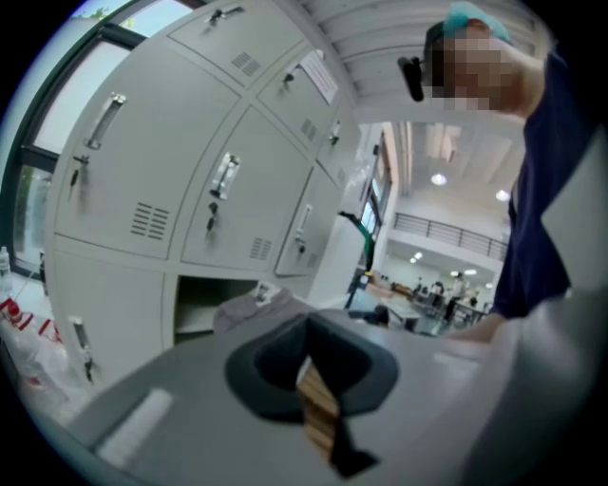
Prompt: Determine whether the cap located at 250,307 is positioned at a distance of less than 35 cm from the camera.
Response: yes

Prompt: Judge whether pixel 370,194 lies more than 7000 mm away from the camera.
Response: no

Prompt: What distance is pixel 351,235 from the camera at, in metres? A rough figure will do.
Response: 0.81 m

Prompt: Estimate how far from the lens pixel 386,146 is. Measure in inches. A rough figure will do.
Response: 137 in

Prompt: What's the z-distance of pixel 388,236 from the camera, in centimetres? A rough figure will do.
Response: 526 cm

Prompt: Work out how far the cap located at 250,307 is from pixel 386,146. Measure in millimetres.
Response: 5129 mm

